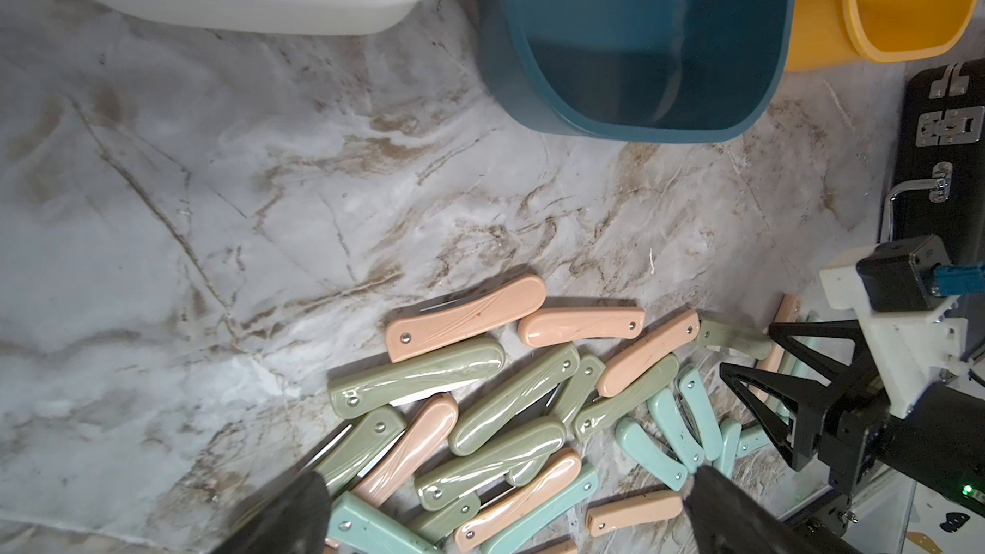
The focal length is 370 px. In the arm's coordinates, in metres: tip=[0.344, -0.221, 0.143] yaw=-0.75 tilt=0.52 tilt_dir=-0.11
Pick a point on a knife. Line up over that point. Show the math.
Knife: pixel (415, 335)
Spot straight below the gripper: (418, 342)
Offset right in the image ≈ -0.002 m
Offset up in the image ≈ 0.004 m
Image right, in the arm's axes = (cos(yaw), sin(yaw)) = (cos(-0.75), sin(-0.75)) = (0.732, -0.682)
Image up, in the arm's axes = (-sin(yaw), cos(yaw)) = (0.682, 0.732)
Move = offset right · image right + offset up · image up = -0.002 · (0.732, -0.682) + 0.004 · (0.682, 0.732) = (0.001, 0.004) m
Target = tip + move = (0.344, -0.221) + (0.001, 0.004) = (0.345, -0.217) m
Length of the move = √(0.001² + 0.004²) = 0.004 m
Already lined up (within 0.02 m)? 0.004 < 0.02, so yes
